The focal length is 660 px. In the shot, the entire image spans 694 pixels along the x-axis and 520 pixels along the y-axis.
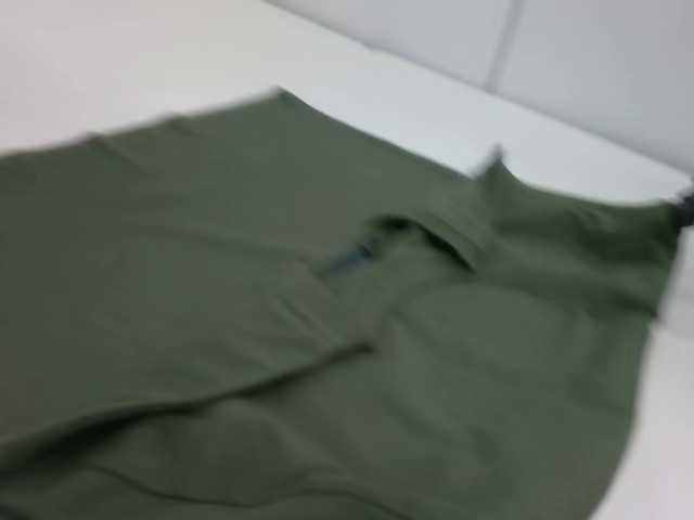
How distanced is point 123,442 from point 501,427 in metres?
0.187

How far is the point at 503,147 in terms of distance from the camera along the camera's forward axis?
2.405 ft

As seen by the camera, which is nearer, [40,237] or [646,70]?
[40,237]

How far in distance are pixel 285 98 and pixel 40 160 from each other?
0.926ft

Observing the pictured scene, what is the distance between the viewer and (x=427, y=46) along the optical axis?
0.947 meters

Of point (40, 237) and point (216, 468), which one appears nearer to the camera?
point (216, 468)

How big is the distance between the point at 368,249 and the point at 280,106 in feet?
0.828

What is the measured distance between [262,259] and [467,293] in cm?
14.1

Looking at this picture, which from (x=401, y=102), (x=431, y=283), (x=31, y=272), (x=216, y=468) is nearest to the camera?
(x=216, y=468)

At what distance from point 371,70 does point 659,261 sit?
0.466 meters

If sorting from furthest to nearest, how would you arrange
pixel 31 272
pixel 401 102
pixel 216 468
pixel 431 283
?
pixel 401 102 > pixel 431 283 > pixel 31 272 > pixel 216 468

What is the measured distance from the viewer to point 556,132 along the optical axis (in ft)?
2.748

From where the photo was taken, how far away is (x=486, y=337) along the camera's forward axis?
409 mm

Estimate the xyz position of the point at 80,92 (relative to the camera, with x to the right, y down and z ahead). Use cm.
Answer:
(-22.1, -14.7, 57.1)

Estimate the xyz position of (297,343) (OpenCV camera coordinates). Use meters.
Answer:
(-0.022, 0.042, 0.349)

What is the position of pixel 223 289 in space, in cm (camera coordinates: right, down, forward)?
(-6.5, 1.5, 37.4)

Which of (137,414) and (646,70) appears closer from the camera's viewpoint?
(137,414)

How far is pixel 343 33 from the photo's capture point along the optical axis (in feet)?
3.321

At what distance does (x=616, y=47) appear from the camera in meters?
0.822

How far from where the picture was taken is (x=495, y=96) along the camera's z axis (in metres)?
0.914

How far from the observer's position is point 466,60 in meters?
0.924

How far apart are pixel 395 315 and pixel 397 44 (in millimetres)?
671

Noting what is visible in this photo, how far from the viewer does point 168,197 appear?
0.448 meters
